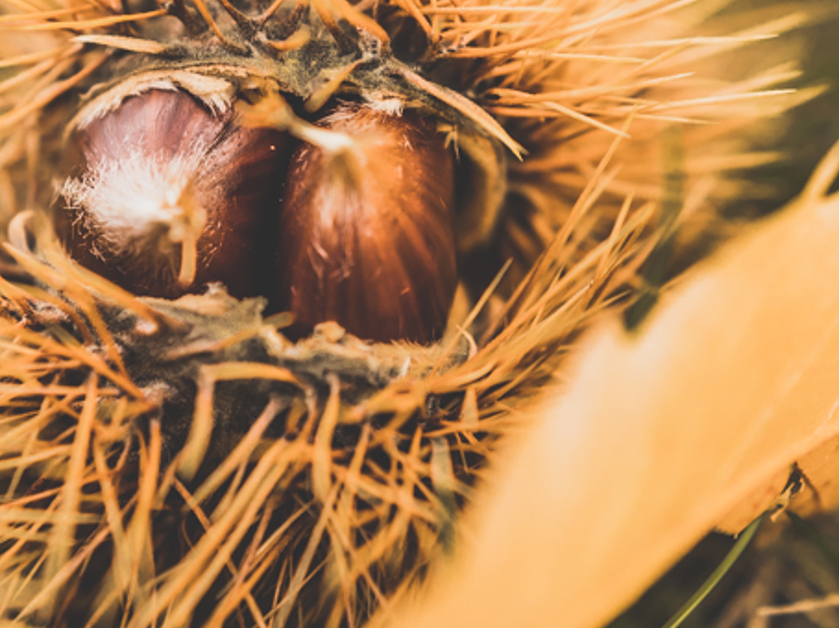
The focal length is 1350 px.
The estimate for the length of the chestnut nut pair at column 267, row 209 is 0.035 meters.
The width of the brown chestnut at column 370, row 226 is 0.021 meters.
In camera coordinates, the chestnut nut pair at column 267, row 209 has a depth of 0.122 meters.
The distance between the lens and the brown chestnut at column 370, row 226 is 0.116 meters.
